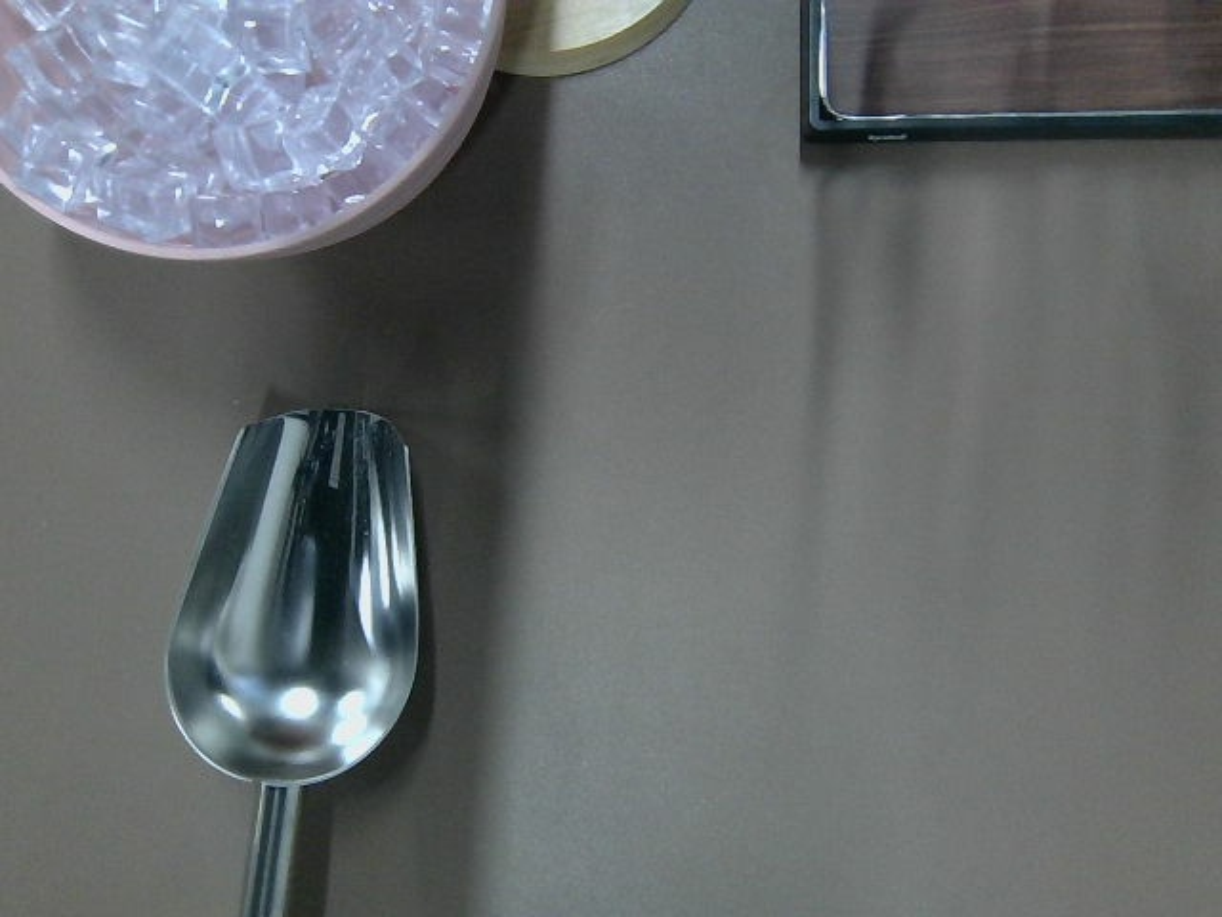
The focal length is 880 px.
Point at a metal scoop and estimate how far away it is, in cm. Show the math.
Position in the image: (296, 602)
Opposite edges: (176, 620), (410, 698)
Apparent size = sqrt((410 - 176)^2 + (698 - 620)^2) = 247 px
Real size ≈ 9.8 cm
Depth = focal length * real size / apparent size = 880 * 9.8 / 247 = 34.9 cm
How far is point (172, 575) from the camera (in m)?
0.38
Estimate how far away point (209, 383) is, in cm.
38.1
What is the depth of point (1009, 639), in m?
0.37
